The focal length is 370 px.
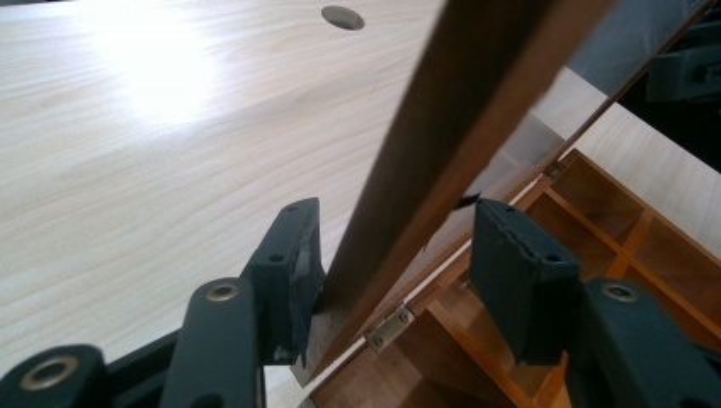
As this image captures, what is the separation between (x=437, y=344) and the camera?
0.17m

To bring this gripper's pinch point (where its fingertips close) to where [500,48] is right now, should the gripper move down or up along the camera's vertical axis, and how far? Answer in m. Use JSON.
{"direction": "up", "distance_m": 0.022}

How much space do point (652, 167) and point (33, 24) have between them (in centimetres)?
58.5

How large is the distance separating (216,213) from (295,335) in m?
0.17

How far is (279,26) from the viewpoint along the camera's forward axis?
1.187ft

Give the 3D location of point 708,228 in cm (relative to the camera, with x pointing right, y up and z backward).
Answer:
(34.1, -2.5, -35.7)

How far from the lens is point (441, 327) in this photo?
6.36 inches

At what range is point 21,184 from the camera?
0.20m

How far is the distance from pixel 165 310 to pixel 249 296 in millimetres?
145

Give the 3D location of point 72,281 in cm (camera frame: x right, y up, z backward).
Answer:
(-14.1, -3.8, -17.9)

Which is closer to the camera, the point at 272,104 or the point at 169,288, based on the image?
the point at 169,288

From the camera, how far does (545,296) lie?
7.0 cm

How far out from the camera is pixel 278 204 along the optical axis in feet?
0.78

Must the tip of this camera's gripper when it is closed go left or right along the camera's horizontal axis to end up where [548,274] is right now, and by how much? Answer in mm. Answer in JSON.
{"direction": "right", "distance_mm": 25}

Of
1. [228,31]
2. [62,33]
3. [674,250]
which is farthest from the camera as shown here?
[228,31]

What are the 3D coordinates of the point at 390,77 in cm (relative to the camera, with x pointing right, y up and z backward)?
(3.1, 12.4, -36.2)

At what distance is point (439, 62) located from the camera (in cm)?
4.2

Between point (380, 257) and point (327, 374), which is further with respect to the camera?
point (327, 374)

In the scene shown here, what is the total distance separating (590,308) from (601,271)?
0.19m

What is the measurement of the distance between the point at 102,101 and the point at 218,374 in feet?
0.89

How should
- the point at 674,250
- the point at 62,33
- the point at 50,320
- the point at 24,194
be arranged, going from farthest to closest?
the point at 62,33, the point at 674,250, the point at 24,194, the point at 50,320

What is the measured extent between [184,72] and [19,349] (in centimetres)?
21.1

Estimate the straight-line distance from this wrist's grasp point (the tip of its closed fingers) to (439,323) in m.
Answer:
0.07

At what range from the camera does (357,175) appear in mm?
273

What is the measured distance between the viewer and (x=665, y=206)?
36.0 cm

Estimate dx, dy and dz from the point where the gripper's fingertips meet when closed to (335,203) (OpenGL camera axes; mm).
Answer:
(-26, 7, -139)

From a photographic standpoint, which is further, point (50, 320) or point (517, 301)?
point (50, 320)
